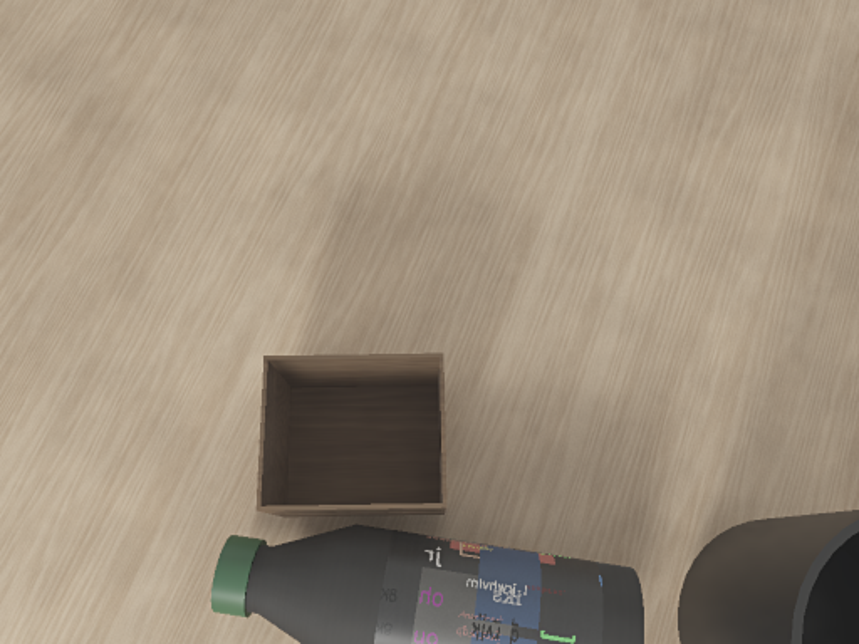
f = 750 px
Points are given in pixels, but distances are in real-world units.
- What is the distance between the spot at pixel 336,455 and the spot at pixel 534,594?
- 11.0 cm
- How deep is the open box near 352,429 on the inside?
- 5.4 cm
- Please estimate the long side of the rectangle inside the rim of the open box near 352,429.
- 6.8 cm
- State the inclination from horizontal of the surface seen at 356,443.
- 0 degrees
